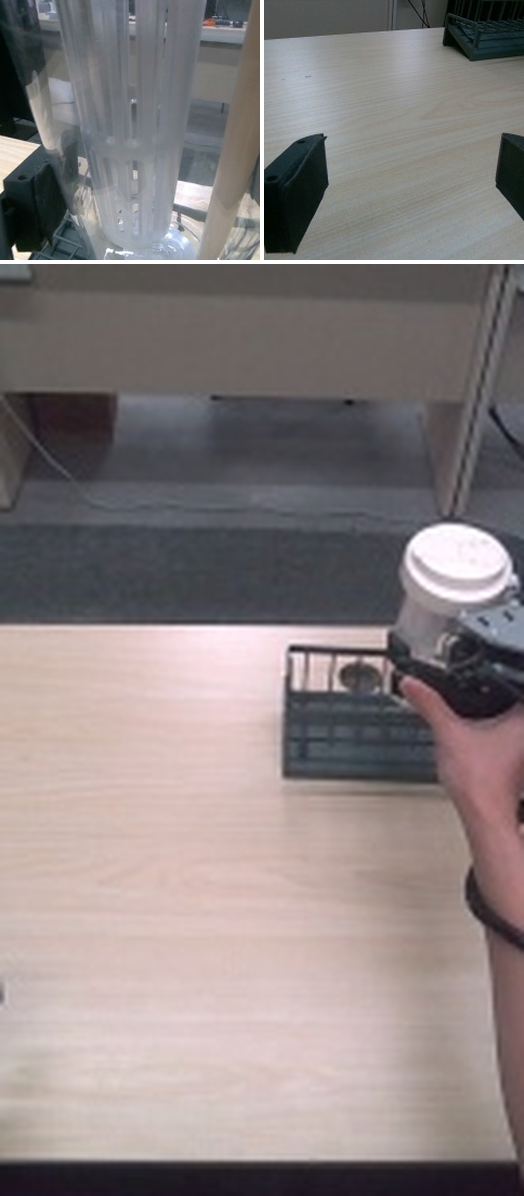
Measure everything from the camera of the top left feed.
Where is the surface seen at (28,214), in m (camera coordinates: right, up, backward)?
(-0.029, -0.024, -0.069)

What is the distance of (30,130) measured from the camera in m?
1.529

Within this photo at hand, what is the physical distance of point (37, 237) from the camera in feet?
0.231

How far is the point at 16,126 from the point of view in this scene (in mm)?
1519

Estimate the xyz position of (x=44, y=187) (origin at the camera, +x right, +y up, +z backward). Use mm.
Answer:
(-25, -17, -72)

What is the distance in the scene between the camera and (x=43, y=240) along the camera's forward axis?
2.84 inches

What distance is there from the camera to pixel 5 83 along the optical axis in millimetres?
1325

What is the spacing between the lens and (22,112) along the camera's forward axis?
145.3 cm

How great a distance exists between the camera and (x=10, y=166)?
0.388 m

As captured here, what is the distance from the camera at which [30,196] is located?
2.64 inches

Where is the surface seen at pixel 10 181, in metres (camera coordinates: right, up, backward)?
(-0.033, -0.014, -0.067)

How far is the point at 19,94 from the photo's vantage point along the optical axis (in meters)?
1.390
